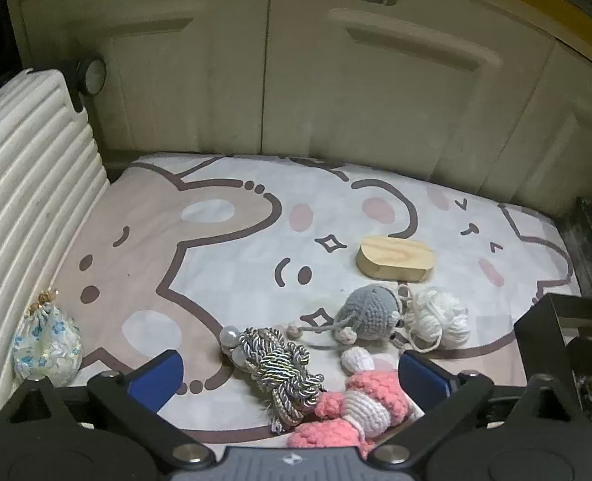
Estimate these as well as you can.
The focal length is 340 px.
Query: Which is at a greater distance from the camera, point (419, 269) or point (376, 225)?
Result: Point (376, 225)
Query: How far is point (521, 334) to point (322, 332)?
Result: 8.9 inches
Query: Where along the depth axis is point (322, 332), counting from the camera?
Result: 12.3 inches
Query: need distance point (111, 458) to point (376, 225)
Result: 15.8 inches
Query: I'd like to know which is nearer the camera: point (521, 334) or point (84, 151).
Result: Point (521, 334)
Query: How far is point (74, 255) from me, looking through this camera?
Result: 14.3 inches
